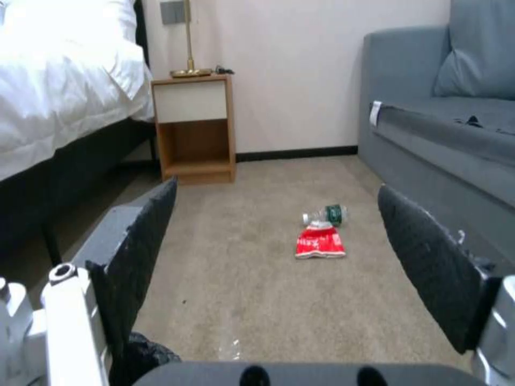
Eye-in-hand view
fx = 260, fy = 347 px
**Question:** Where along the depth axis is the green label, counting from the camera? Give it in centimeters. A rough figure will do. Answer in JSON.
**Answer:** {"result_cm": 104}

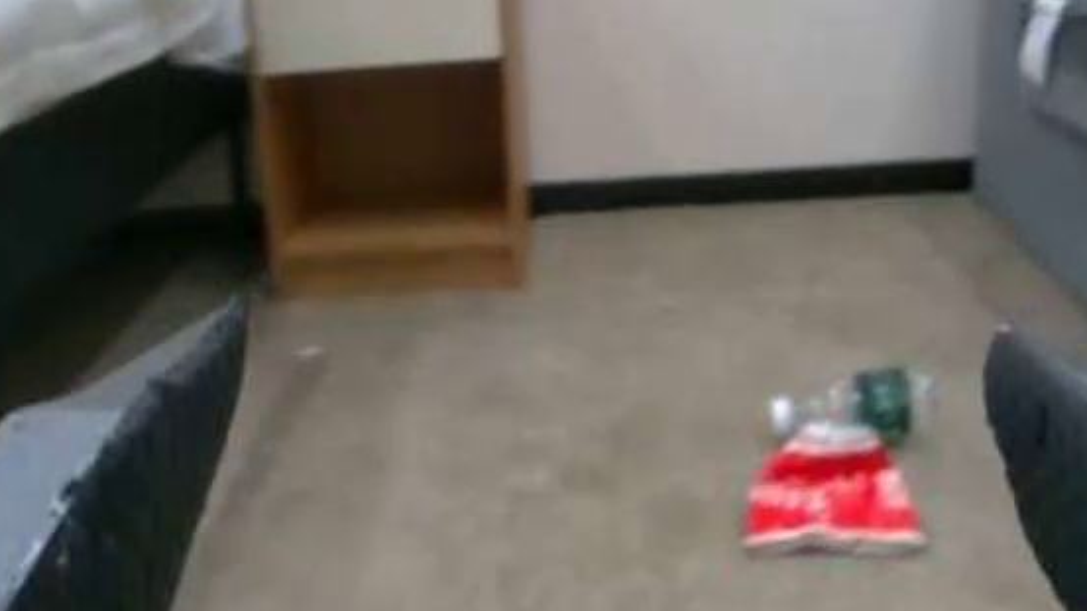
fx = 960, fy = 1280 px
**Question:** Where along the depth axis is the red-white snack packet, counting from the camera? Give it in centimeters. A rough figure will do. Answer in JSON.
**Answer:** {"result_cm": 96}

